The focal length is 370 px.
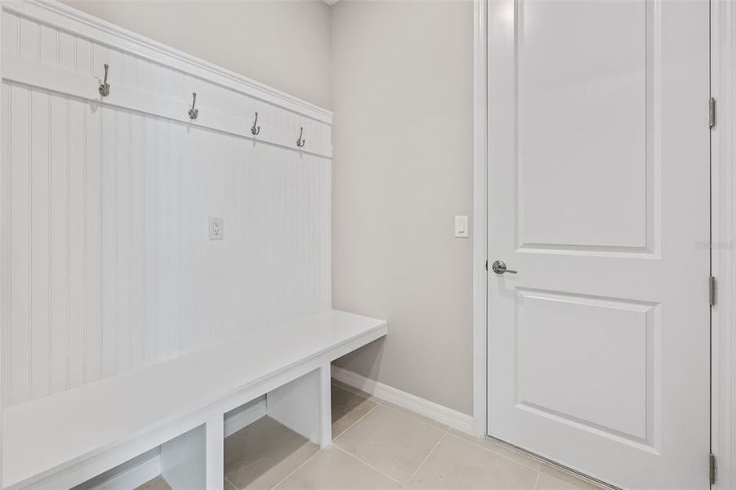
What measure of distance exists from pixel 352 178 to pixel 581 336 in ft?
5.08

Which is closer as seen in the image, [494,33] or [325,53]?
[494,33]

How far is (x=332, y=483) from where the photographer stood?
1594 millimetres

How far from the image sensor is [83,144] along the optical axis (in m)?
1.42

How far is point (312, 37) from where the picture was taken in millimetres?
2395

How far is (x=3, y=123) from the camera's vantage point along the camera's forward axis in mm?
1248

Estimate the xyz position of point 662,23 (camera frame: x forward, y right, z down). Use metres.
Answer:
(1.39, 1.11, -0.84)

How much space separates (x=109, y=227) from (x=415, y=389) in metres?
1.74

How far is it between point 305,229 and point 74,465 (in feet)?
5.03

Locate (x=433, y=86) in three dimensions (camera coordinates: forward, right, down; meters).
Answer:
(2.01, 0.36, -0.86)

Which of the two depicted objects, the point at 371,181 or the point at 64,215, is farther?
the point at 371,181

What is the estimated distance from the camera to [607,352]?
1.54m

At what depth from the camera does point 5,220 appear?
1.25 meters

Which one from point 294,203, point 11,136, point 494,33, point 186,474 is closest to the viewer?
point 11,136

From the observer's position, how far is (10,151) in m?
1.26

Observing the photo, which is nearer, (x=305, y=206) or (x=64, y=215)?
(x=64, y=215)

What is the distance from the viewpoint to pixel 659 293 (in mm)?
1430

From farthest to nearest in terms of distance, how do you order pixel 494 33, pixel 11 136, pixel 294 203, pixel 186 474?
pixel 294 203 > pixel 494 33 > pixel 186 474 > pixel 11 136

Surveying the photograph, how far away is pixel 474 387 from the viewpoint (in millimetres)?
1888

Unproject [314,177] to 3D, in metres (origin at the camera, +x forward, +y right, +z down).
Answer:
(2.38, -0.35, -0.43)

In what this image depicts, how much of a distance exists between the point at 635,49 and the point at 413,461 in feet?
6.50

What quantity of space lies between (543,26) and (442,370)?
1.75m

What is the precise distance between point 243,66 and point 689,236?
218 centimetres
